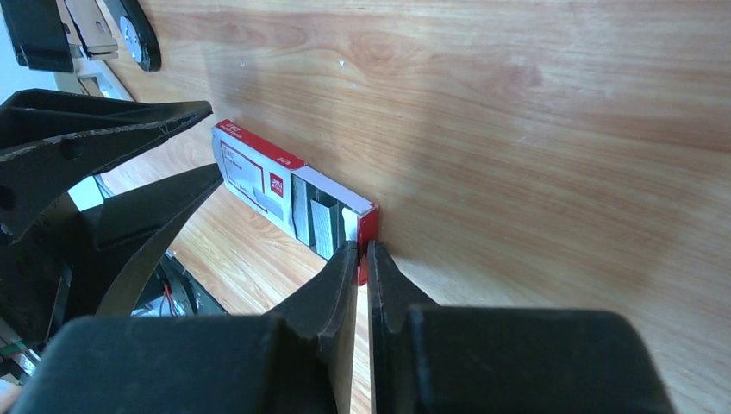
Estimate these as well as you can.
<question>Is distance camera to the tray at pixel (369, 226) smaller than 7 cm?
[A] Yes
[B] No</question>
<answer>[B] No</answer>
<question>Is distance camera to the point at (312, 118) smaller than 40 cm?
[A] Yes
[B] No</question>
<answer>[A] Yes</answer>
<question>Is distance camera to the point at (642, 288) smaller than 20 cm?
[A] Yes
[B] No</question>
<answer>[A] Yes</answer>
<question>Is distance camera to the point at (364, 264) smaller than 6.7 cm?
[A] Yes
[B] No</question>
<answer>[B] No</answer>
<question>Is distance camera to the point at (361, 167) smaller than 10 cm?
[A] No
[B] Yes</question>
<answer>[A] No</answer>
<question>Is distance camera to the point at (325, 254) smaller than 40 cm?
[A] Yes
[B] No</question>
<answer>[A] Yes</answer>
